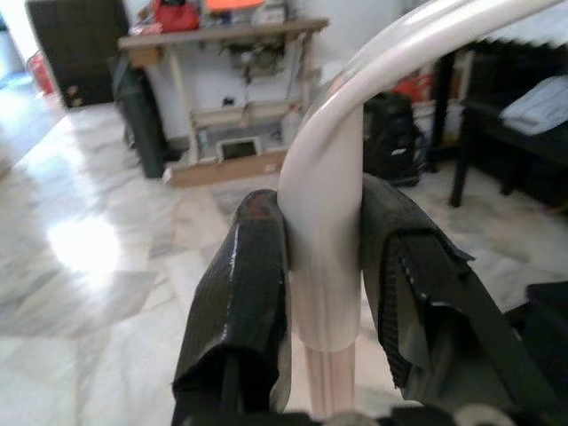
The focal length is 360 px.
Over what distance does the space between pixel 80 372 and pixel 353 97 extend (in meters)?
1.100

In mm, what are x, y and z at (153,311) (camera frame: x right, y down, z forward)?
(-393, 308, 1067)

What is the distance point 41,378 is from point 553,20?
5.345ft

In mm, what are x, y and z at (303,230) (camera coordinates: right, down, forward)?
(4, 5, 82)

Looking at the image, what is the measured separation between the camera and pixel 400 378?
0.253ft

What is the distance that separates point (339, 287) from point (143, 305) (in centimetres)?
112.6

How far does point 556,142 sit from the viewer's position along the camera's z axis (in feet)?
2.996

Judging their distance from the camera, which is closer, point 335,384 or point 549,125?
point 335,384

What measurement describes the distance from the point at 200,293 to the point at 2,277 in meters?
1.547

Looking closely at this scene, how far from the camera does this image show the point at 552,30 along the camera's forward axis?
0.963 metres

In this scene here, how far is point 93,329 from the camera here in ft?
3.361

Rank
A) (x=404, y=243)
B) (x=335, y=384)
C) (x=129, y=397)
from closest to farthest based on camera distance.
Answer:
(x=404, y=243)
(x=335, y=384)
(x=129, y=397)

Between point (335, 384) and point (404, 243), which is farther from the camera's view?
point (335, 384)

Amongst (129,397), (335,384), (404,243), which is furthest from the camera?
(129,397)

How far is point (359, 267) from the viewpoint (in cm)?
9.4

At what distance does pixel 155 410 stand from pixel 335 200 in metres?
0.941

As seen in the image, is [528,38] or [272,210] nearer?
[272,210]

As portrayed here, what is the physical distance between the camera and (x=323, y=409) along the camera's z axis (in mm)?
118

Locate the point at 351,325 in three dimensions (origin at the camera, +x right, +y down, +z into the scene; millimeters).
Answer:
(20, 35, 107)

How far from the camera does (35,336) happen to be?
1.017 m

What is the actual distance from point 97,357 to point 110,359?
0.131 ft

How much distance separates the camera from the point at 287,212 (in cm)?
8.2

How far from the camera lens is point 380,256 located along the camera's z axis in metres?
0.074
